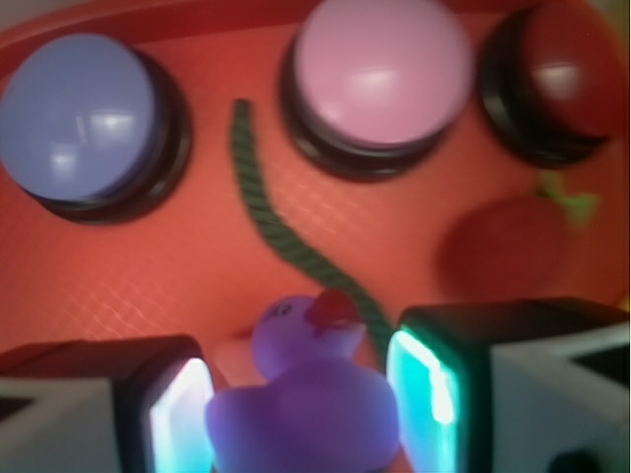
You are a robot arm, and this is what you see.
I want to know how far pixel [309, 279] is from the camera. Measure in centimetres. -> 16 cm.
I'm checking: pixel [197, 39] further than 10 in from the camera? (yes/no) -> No.
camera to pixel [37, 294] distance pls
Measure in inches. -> 6 in.
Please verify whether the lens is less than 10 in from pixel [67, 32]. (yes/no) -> Yes.
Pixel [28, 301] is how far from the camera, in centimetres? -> 15 cm.
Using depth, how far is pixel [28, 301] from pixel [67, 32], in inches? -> 5 in.
